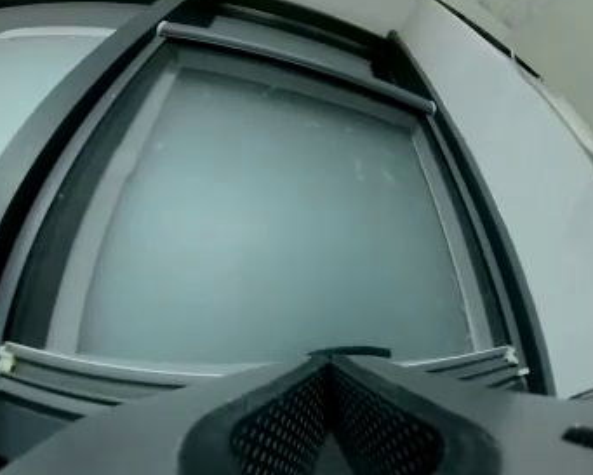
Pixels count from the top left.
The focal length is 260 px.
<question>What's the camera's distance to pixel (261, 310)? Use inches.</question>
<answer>15.7 in</answer>
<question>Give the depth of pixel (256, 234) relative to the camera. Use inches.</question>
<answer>18.1 in</answer>
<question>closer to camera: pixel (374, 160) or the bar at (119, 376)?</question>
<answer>the bar at (119, 376)</answer>
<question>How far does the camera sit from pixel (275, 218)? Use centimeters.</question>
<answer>48.5 cm</answer>
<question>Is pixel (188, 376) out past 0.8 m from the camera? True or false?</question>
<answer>false</answer>
